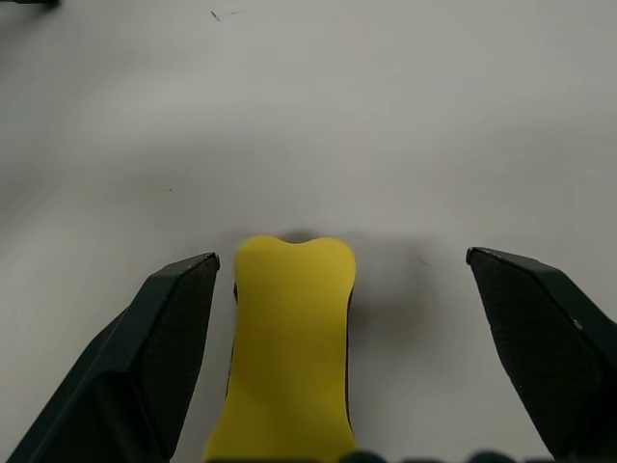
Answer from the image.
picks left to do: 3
Q1. From the camera, how far is the spot at x=307, y=392 in inches? Round it. Format: JSON
A1. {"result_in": 4}

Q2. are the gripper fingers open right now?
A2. yes, they're apart

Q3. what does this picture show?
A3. a yellow object with a notched, rounded end sits on a plain pale surface between two dark gripper fingers.

Q4. Give the depth of the point at x=292, y=347 relative to the camera. Measure in inches. Round it. Format: JSON
A4. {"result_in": 4}

Q5. Quick one: the spot at x=179, y=406 nearer the lens than the spot at x=247, y=243? Format: JSON
A5. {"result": true}

Q6. Estimate the camera's range to the spot at x=172, y=332. Measure in inches. Round it. Format: JSON
A6. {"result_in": 3}

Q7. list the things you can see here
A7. yellow object, two dark gripper fingers, pale surface

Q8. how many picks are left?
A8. 3 picks

